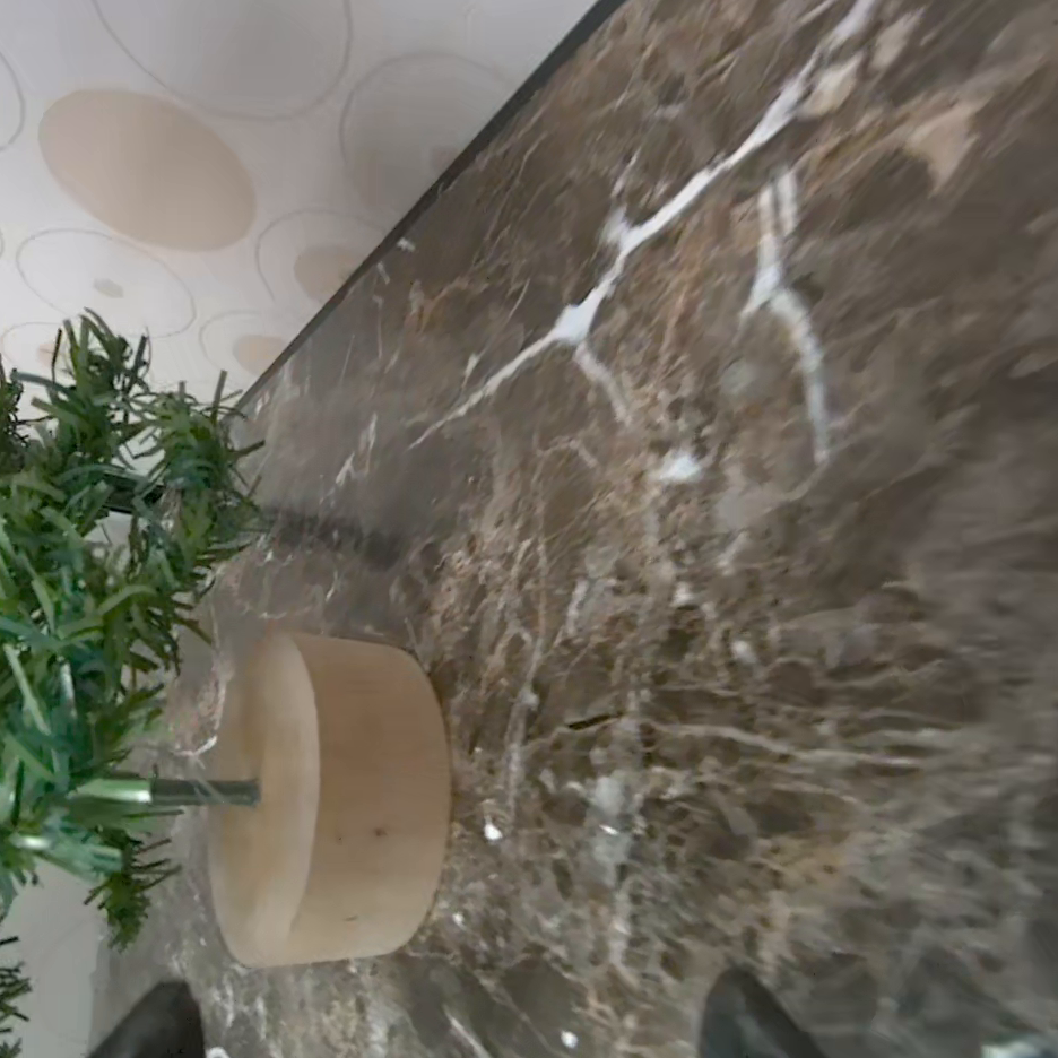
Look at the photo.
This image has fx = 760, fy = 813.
check: width of the smooth tan pot @ <323, 863> < 0.03 m? True or false? Answer: False
How far away does the smooth tan pot @ <323, 863> sit from the point where this was shot in m? Digits only. Answer: 0.23
